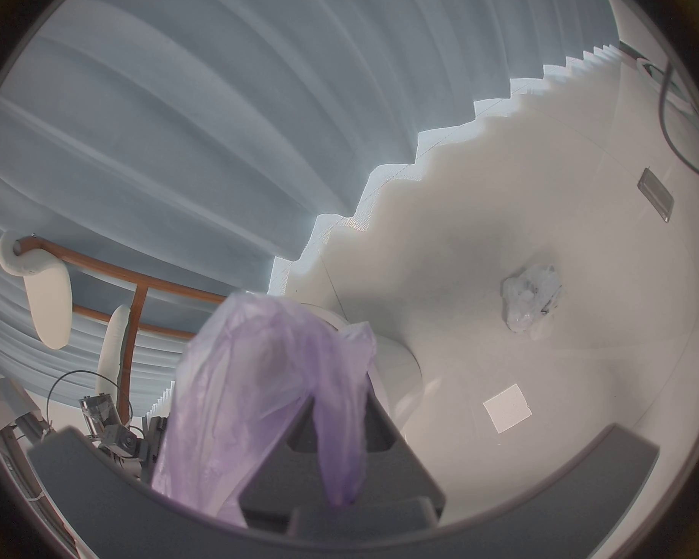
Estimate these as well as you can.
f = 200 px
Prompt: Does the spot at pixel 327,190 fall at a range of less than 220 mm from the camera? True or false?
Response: false

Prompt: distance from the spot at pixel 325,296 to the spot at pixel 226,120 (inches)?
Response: approximately 18.3 in

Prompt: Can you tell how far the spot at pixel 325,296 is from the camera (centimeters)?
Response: approximately 53.5 cm

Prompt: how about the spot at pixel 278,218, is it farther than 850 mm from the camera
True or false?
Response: false

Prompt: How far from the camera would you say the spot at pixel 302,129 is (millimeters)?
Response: approximately 339 mm

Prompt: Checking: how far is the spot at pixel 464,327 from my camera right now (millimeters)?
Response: approximately 327 mm

